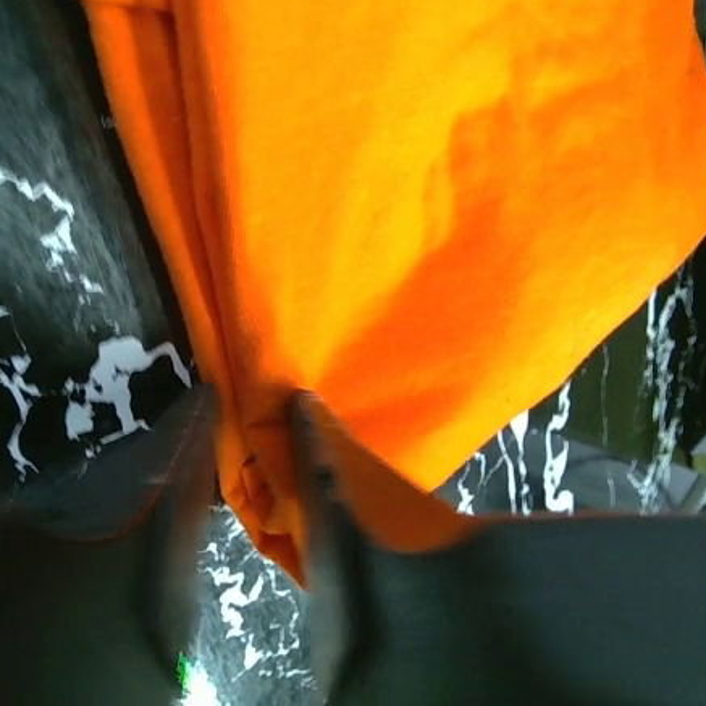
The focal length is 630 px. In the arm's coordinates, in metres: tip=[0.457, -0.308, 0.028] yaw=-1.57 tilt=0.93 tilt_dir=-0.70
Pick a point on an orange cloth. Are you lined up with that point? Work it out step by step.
Orange cloth: pixel (425, 155)
Spot straight below the gripper: (252, 405)
Error right in the picture ~ 0.050 m
Error up in the picture ~ 0.060 m
Picture right, in the arm's axes = (cos(yaw), sin(yaw)) = (cos(-1.57), sin(-1.57)) = (0.001, -1.000)
Picture up, in the arm's axes = (-sin(yaw), cos(yaw)) = (1.000, 0.001)
Move = error right * picture right + error up * picture up = 0.050 * (0.001, -1.000) + 0.060 * (1.000, 0.001) = (0.060, -0.050) m
Goal = tip + move = (0.457, -0.308) + (0.060, -0.050) = (0.517, -0.358) m
Length of the move = sqrt(0.060**2 + (-0.050)**2) = 0.078 m
Lined up (within 0.02 m)? 0.078 >= 0.02, so no
